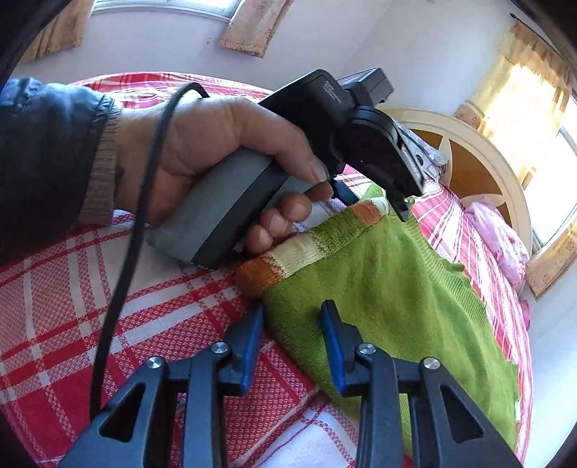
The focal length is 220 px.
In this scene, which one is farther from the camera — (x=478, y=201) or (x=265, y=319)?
(x=478, y=201)

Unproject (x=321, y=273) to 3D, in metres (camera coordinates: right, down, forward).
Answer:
(0.020, 0.016, 0.138)

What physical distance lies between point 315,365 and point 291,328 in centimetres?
2.4

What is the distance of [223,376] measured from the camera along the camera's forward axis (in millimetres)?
64

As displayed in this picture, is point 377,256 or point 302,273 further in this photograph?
point 377,256

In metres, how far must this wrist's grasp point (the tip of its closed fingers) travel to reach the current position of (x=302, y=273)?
0.022

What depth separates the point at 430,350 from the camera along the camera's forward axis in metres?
0.131

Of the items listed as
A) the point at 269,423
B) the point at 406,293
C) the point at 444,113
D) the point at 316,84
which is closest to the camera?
the point at 269,423

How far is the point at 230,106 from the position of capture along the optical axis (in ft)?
0.282

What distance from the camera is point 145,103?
222 mm

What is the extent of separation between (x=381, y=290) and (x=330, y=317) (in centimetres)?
6.8

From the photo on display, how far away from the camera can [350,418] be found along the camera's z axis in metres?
0.090

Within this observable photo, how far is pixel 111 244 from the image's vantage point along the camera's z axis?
0.098m

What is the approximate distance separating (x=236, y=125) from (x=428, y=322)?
18.9 centimetres

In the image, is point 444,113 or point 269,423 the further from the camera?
point 444,113

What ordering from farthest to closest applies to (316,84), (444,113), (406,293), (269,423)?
(444,113)
(406,293)
(316,84)
(269,423)

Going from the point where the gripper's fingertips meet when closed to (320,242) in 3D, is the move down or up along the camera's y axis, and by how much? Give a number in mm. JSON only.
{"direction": "up", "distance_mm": 40}

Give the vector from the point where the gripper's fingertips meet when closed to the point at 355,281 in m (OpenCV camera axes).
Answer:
(0.044, -0.013, 0.021)

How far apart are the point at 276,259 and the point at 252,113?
0.080 m

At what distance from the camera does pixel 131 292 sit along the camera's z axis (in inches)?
3.55

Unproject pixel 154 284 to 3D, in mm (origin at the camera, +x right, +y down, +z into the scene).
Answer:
(-71, 19, 99)

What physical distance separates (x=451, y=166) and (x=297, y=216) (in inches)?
67.84

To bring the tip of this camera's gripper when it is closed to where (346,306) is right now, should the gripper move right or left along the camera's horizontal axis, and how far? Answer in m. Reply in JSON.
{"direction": "right", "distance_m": 0.035}

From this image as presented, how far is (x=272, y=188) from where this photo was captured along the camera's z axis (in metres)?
0.123

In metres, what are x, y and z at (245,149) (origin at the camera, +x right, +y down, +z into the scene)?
(-0.024, -0.052, 0.107)

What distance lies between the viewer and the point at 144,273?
0.328 feet

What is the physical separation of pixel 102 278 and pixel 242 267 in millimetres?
82
